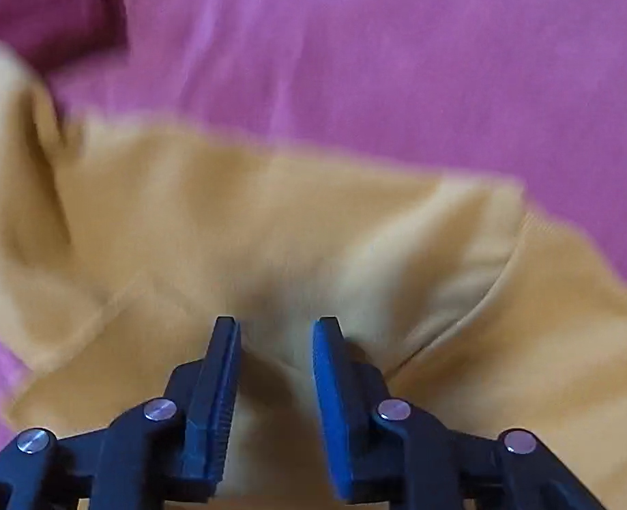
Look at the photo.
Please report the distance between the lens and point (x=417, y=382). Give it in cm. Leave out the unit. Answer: 11.1
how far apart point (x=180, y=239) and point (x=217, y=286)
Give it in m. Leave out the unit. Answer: 0.017
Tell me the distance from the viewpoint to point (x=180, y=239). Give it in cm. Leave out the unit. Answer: 11.4
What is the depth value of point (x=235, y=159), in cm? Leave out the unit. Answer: 11.7
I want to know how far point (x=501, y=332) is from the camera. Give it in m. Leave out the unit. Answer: 0.110
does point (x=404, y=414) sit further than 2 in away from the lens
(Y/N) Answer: Y
